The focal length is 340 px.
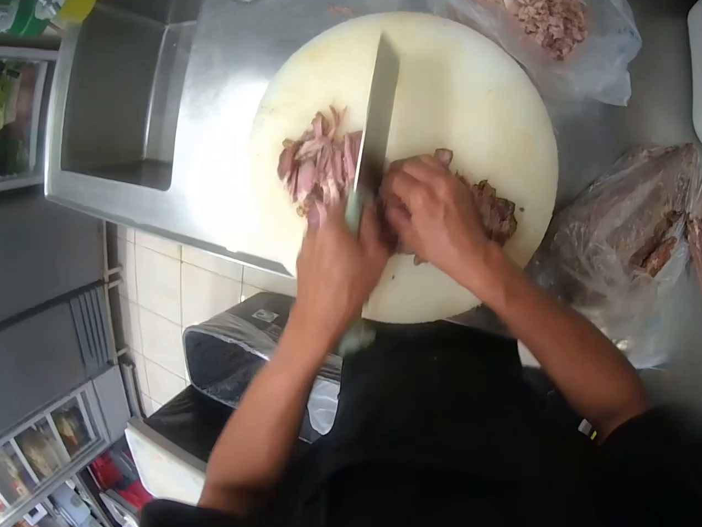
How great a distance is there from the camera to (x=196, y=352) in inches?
44.22

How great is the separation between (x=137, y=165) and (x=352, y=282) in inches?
39.46

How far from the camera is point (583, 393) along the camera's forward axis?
0.24 metres

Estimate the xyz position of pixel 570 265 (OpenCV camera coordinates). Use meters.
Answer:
(0.264, 0.004, 0.347)

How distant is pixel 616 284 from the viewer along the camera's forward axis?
31.0 cm

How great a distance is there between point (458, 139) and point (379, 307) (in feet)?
0.71

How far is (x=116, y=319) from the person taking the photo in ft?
5.50

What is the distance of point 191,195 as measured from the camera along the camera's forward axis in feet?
1.79

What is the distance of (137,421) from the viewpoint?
828mm

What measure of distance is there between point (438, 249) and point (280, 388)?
19.0cm

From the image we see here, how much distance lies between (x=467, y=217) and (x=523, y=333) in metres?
0.12

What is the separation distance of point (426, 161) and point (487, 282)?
0.429 ft

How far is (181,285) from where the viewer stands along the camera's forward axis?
1579mm

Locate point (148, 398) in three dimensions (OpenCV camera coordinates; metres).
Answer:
(-1.402, 0.944, 1.919)

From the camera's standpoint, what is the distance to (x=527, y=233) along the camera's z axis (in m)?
0.34

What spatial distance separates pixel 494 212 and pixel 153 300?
1.86 metres

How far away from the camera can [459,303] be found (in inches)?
15.42

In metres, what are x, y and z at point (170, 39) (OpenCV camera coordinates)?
(-0.562, -0.694, 0.775)
